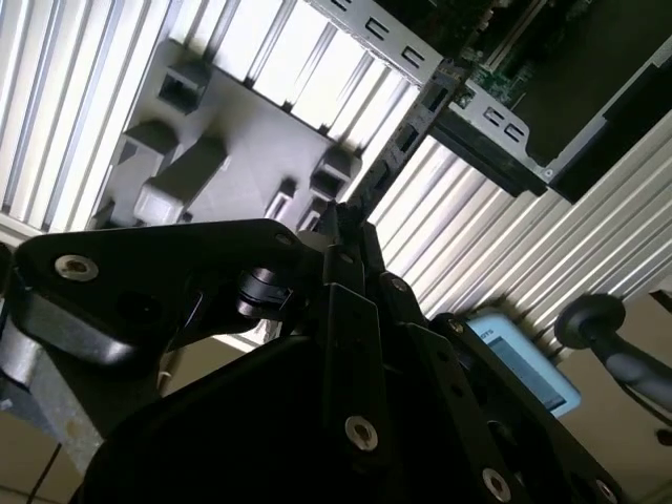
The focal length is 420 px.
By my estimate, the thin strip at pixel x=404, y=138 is 150 mm from the camera.
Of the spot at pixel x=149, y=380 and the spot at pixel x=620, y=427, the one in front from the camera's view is the spot at pixel x=149, y=380.
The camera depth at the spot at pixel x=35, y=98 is 376 mm.
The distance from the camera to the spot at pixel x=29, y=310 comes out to 65 mm.
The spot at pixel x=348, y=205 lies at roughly 160 mm from the camera.
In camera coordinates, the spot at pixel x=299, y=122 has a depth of 383 mm.
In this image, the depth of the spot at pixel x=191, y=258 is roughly 87 mm.
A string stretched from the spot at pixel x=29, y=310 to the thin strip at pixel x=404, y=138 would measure 123 mm.
